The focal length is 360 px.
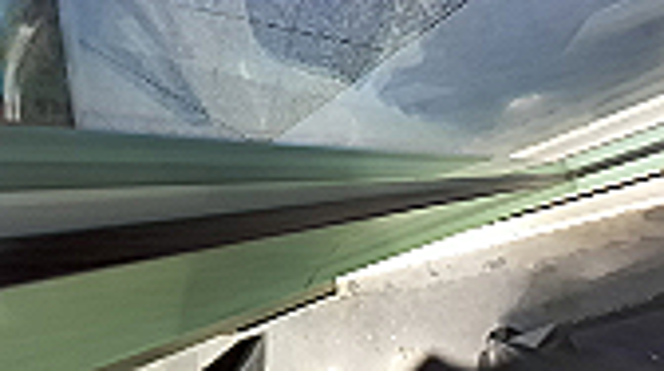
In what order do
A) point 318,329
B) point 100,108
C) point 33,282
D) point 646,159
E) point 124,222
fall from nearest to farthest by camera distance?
point 33,282 → point 124,222 → point 100,108 → point 646,159 → point 318,329

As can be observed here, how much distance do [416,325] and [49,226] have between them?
121.8cm

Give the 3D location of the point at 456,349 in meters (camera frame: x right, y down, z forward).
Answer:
(0.381, 0.501, 1.086)

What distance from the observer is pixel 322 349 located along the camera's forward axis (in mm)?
1476

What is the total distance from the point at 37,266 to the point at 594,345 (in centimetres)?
89.7

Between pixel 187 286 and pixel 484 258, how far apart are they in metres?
1.009

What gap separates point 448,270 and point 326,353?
682 mm

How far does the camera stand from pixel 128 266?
118 mm

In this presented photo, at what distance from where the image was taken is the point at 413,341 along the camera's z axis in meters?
1.188

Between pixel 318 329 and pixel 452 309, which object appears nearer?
pixel 452 309

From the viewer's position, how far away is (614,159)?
640 mm

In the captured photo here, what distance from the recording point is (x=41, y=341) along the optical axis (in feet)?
0.426

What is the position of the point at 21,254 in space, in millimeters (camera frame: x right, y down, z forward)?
(-85, 19, 97)

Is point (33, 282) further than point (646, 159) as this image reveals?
No

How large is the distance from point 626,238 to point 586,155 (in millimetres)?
308

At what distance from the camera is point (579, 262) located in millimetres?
866

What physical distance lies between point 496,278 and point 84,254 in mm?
1065

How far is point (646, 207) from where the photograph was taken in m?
0.784

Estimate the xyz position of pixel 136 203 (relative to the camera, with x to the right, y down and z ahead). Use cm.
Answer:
(-7.2, 0.7, 13.2)

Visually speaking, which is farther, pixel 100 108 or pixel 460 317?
pixel 460 317

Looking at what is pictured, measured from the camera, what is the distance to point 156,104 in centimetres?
17.3

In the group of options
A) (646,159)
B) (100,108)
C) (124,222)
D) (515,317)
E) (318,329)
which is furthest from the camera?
(318,329)

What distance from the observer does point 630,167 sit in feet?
2.068
